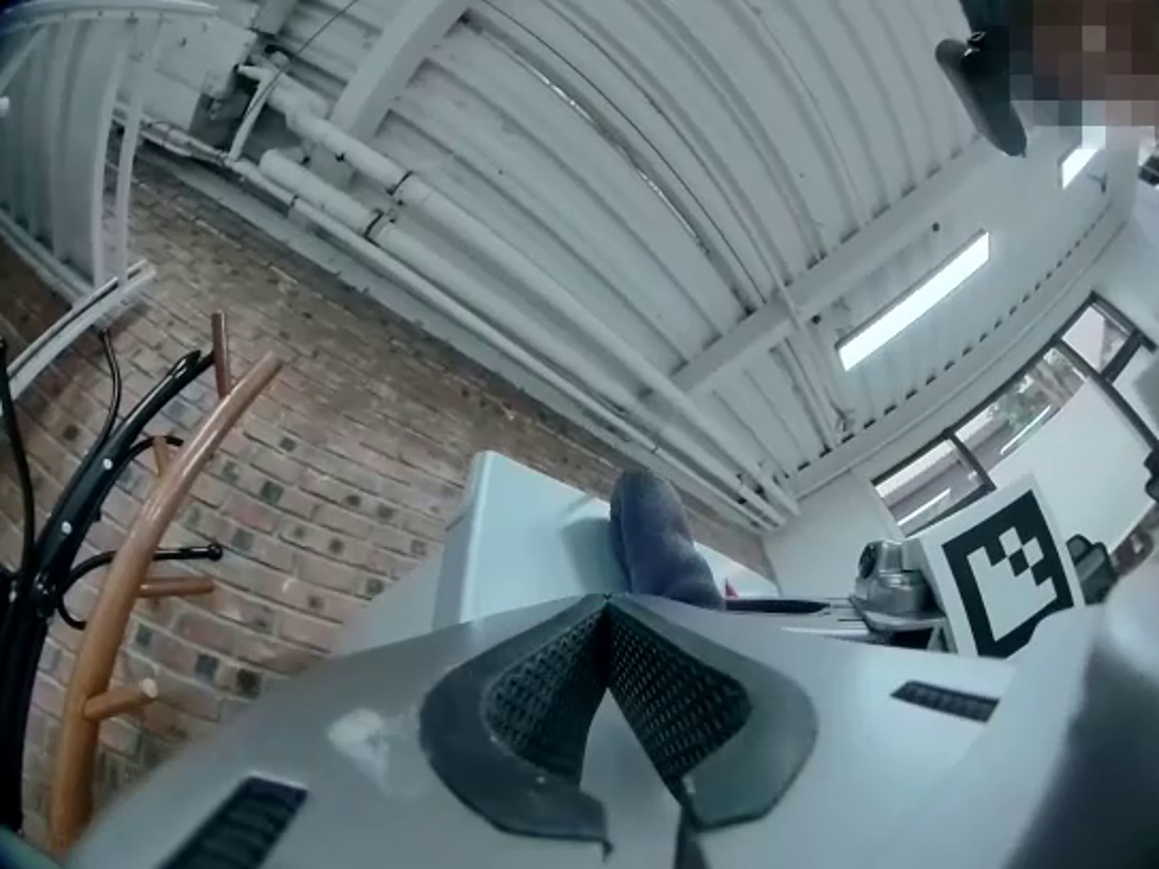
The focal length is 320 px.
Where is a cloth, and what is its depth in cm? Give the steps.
Position in the image: (658, 547)
Opposite edges: (620, 564), (690, 532)
Size in pixels = sqrt((690 - 620)^2 + (564 - 532)^2) = 77 px
Physical size: about 4.4 cm
Depth = focal length * physical size / size in pixels = 320 * 4.4 / 77 = 18.3 cm
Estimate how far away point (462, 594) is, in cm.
11.8
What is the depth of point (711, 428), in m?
1.633
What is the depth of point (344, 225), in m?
0.725
